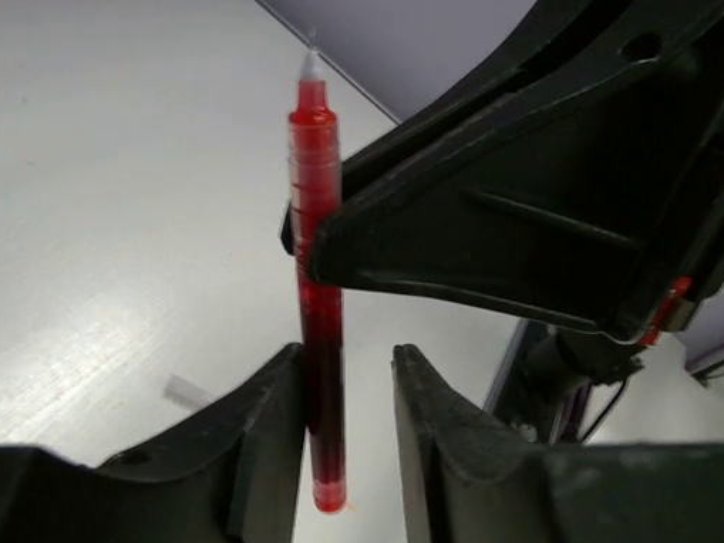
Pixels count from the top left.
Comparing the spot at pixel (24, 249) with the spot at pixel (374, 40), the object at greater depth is the spot at pixel (374, 40).
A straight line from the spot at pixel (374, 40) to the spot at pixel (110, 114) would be 42.8 centimeters long.
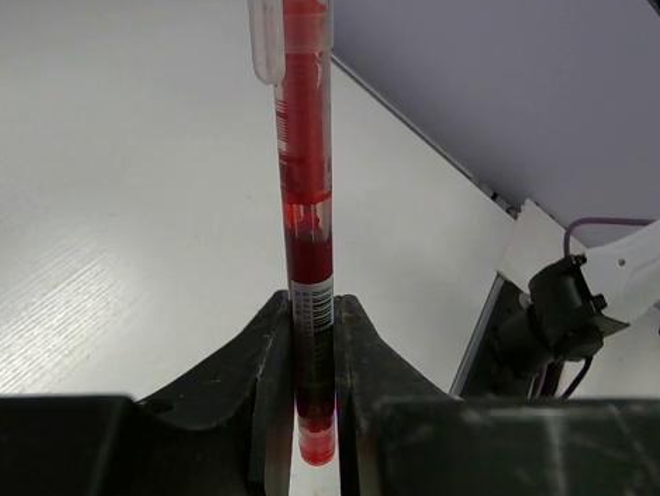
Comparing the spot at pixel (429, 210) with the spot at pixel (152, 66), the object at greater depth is the spot at pixel (429, 210).
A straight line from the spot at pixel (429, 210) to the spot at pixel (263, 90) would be 25.5 centimeters long.
